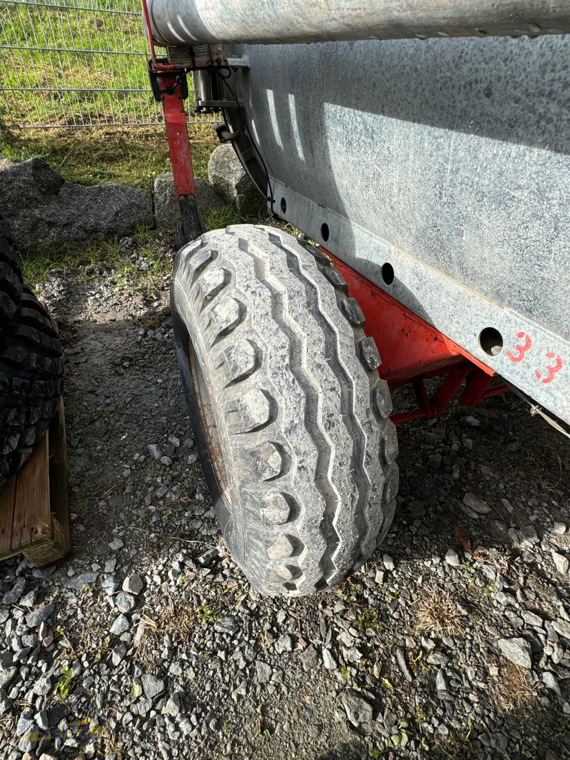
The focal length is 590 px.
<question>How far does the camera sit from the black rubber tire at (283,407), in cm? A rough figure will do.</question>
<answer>128 cm</answer>
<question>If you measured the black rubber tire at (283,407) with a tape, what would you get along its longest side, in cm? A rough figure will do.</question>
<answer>85 cm</answer>
